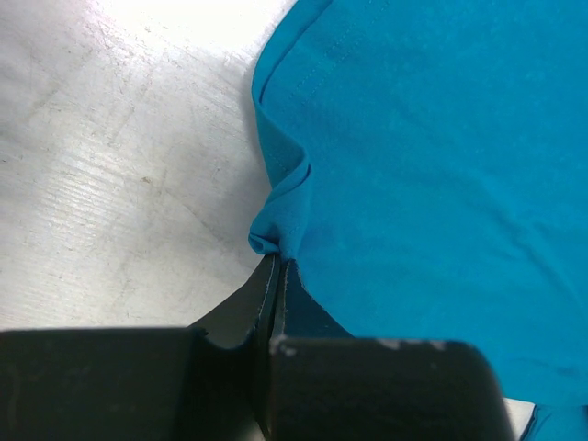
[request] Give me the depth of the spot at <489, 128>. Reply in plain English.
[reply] The distance between the lens and the spot at <489, 128> is 20.5 centimetres.
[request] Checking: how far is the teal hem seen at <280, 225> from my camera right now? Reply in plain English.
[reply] The range from the camera to the teal hem seen at <280, 225> is 17.0 centimetres.
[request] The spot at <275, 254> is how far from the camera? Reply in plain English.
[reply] From the viewpoint of this photo, the spot at <275, 254> is 14.8 centimetres away.
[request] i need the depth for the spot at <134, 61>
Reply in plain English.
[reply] As far as I can tell, the spot at <134, 61> is 14.2 centimetres from the camera.
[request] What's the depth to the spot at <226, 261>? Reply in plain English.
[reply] The camera is separated from the spot at <226, 261> by 18.6 centimetres.
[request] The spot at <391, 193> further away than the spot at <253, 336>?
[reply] yes
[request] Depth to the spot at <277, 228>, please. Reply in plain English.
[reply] The image puts the spot at <277, 228> at a depth of 16.9 centimetres.
